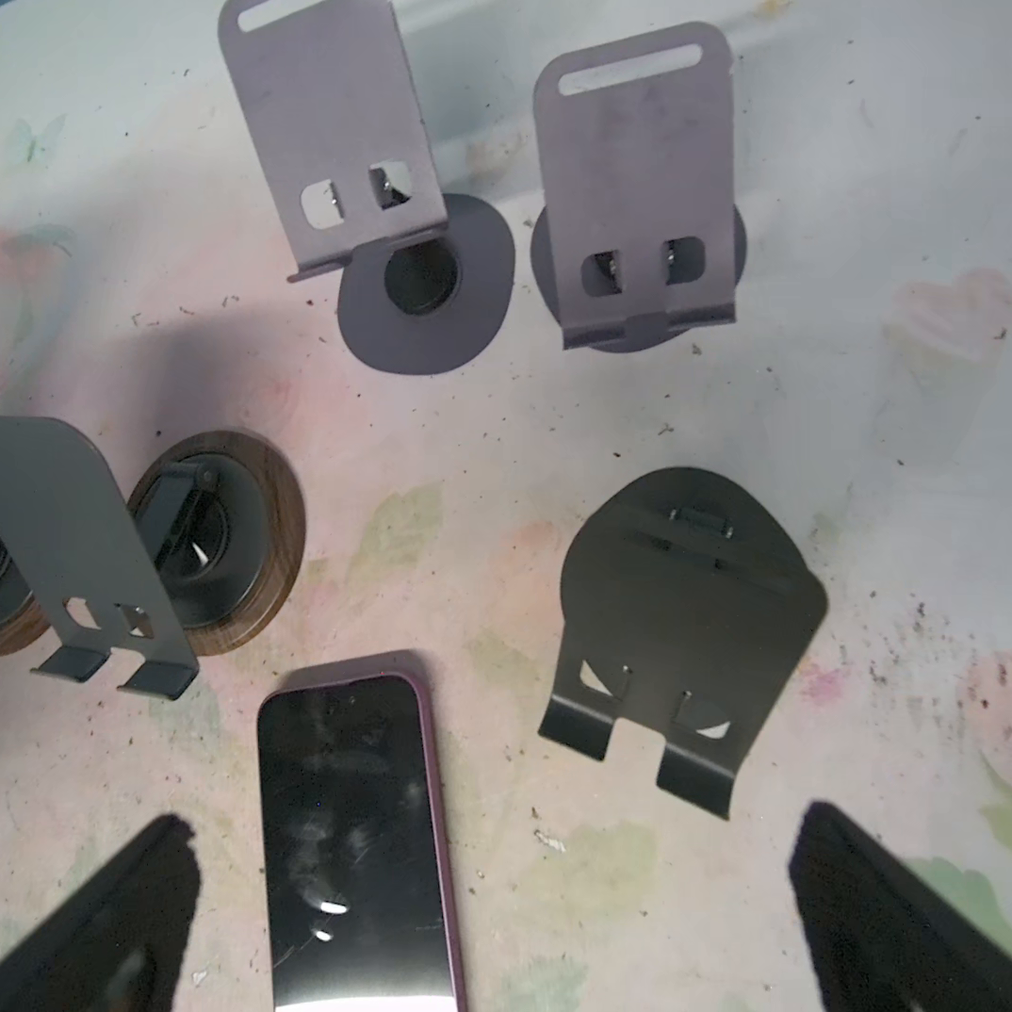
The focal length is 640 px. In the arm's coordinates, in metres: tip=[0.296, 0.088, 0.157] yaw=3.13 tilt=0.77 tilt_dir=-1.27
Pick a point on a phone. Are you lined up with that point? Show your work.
Phone: pixel (366, 956)
Going straight down, the gripper lands at: (581, 748)
Error right in the picture ≈ -0.085 m
Error up in the picture ≈ -0.072 m
Picture right, in the arm's axes = (cos(yaw), sin(yaw)) = (cos(3.13), sin(3.13)) = (-1.000, 0.012)
Picture up, in the arm's axes = (-sin(yaw), cos(yaw)) = (-0.012, -1.000)
Move = error right * picture right + error up * picture up = -0.085 * (-1.000, 0.012) + (-0.072) * (-0.012, -1.000) = (0.086, 0.071) m
Goal = tip + move = (0.296, 0.088) + (0.086, 0.071) = (0.382, 0.159) m
Distance to move = sqrt(0.086^2 + 0.071^2) = 0.112 m
Lined up (within 0.02 m)? 0.112 >= 0.02, so no
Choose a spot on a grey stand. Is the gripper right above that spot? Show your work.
Grey stand: pixel (635, 139)
Going straight down, the gripper lands at: (581, 748)
Error right in the picture ≈ 0.029 m
Error up in the picture ≈ 0.170 m
Picture right, in the arm's axes = (cos(yaw), sin(yaw)) = (cos(3.13), sin(3.13)) = (-1.000, 0.012)
Picture up, in the arm's axes = (-sin(yaw), cos(yaw)) = (-0.012, -1.000)
Move = error right * picture right + error up * picture up = 0.029 * (-1.000, 0.012) + 0.170 * (-0.012, -1.000) = (-0.031, -0.170) m
Goal = tip + move = (0.296, 0.088) + (-0.031, -0.170) = (0.265, -0.082) m
Distance to move = sqrt((-0.031)^2 + (-0.170)^2) = 0.173 m
Lined up (within 0.02 m)? 0.173 >= 0.02, so no
